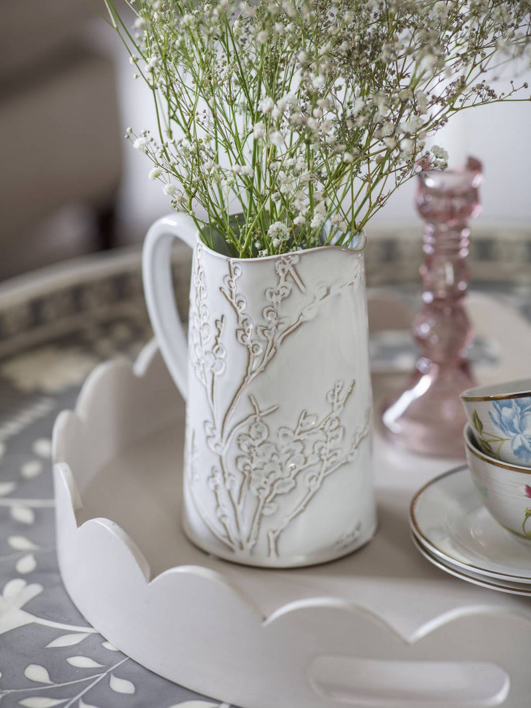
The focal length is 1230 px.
Is it the white stoneware jug or the pink glass candlestick that's closer to the camera?
Answer: The white stoneware jug.
Estimate the real-world distance between the pink glass candlestick at column 439, row 319 and the jug handle at column 166, row 291.
Answer: Approx. 20.5 centimetres.
In terms of depth, which comes first from the camera: the jug handle or point column 356, row 143?
Answer: Point column 356, row 143.
Could you figure out which of point column 220, row 470 and point column 58, row 321 is farther away?
Answer: Point column 58, row 321.
From this vantage point, how far off is point column 379, row 351?
Answer: Approx. 104.3 centimetres.
Give an estimate of the distance between point column 379, row 351 and the white stoneware jug at column 271, row 398.
Answer: Approx. 37.8 centimetres.
Not the pixel distance, the real one: how far is point column 356, row 143 from point column 58, row 321?
Answer: Approx. 49.5 centimetres.
